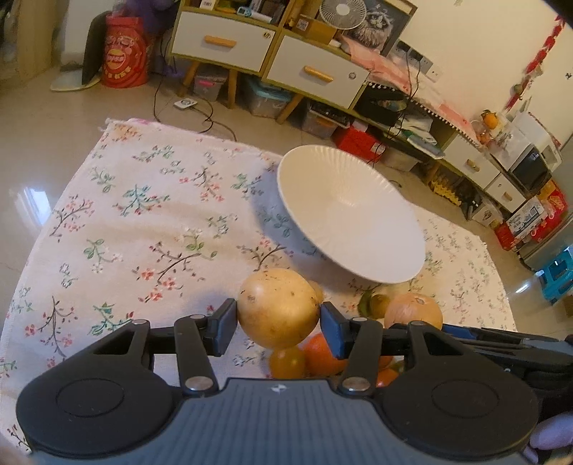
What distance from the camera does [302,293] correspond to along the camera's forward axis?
145mm

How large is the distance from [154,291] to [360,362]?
0.179m

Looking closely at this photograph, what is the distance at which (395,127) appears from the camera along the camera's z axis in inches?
40.39

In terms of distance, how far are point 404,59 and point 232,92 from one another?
0.852 m

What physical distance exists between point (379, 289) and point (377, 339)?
0.727ft

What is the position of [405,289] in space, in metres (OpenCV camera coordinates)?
(0.160, 0.056, 0.307)

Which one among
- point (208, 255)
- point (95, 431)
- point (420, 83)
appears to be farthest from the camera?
point (420, 83)

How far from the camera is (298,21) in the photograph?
72.9cm

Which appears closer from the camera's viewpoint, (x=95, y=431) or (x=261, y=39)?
(x=95, y=431)

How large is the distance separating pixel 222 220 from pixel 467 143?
135.8cm

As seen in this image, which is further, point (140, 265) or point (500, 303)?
point (500, 303)

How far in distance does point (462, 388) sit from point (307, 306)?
0.099 meters

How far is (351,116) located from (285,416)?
123.1 cm

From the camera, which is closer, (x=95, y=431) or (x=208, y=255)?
(x=95, y=431)

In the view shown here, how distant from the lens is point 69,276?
6.69 inches

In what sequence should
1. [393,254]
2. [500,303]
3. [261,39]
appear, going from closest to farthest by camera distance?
[393,254] → [500,303] → [261,39]

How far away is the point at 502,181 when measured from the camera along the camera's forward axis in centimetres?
117.2

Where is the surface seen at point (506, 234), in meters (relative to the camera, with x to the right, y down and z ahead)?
(1.678, -0.077, 1.423)

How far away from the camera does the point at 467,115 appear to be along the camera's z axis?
115.1 centimetres

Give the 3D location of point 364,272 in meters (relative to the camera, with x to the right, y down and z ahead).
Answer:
(0.084, 0.027, 0.251)

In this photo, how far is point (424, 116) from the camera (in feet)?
3.394

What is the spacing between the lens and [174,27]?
681 millimetres

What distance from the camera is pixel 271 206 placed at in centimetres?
30.3
